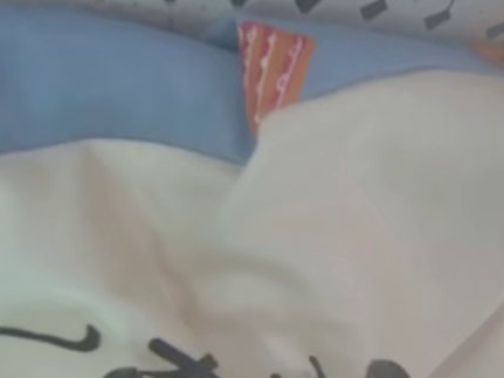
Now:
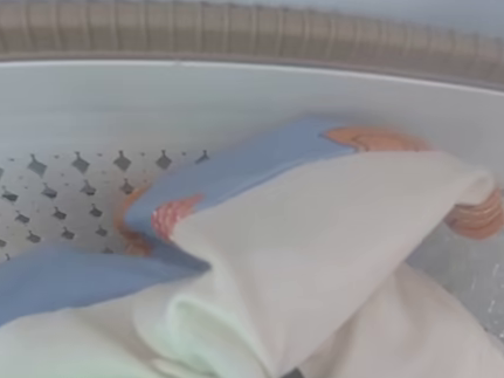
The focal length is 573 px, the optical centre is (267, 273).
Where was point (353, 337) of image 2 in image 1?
moved
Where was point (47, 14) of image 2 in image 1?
out of view
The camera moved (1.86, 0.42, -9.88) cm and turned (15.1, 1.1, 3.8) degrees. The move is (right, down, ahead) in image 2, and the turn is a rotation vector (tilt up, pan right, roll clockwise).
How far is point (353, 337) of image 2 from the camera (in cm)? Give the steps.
Match in image 1: it moved, so can't triangulate
Depth by eye ≈ 10.4 cm
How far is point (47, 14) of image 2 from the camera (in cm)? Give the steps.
Match in image 1: out of view, so can't triangulate
Depth by eye ≈ 12.8 cm
